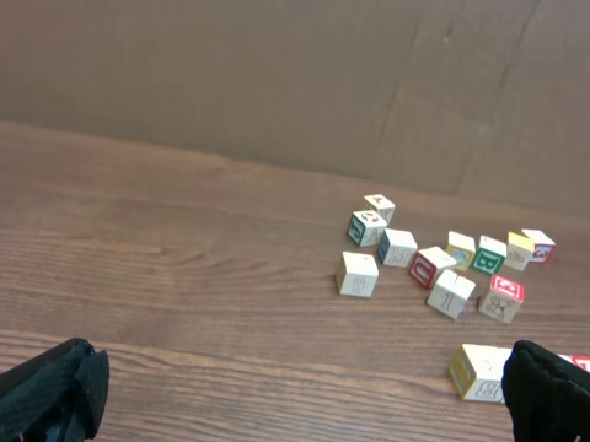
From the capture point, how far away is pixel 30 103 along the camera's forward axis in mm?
581

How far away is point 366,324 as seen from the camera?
1.138 feet

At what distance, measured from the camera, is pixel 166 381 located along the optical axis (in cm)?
26.5

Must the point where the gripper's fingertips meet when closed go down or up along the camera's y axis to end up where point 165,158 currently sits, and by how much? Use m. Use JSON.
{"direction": "up", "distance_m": 0.121}

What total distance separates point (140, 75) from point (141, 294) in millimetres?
362

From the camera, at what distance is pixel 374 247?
0.458 metres

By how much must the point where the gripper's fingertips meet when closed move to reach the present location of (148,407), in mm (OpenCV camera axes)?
(-90, 83, 152)

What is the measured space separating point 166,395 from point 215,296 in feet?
0.329

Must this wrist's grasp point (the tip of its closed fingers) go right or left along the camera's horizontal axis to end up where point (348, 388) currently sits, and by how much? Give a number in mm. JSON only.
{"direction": "right", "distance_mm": 40}

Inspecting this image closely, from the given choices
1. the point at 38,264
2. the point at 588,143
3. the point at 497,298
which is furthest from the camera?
the point at 588,143

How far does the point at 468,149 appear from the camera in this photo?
1.994 feet

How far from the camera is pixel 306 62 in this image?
0.546m

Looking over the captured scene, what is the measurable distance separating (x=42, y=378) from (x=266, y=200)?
43.7 centimetres

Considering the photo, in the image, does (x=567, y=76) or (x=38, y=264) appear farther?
(x=567, y=76)

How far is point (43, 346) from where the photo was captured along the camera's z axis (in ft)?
0.882

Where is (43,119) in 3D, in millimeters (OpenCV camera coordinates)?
(-379, -153, 593)

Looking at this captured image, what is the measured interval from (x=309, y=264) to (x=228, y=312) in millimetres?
110

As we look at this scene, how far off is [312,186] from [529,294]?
298mm

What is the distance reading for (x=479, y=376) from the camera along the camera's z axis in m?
0.284

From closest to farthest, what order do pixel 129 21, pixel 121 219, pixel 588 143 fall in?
pixel 121 219 → pixel 129 21 → pixel 588 143

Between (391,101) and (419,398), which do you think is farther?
(391,101)

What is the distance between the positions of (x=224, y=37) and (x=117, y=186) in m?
0.242

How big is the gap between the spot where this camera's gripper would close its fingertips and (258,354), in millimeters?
216

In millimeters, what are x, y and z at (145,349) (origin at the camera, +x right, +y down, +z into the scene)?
(-107, 92, 283)

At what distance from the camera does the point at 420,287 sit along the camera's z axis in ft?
1.338

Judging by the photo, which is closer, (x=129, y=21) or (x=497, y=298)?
(x=497, y=298)

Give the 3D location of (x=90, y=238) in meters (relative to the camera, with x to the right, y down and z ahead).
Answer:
(-0.196, 0.017, 0.378)
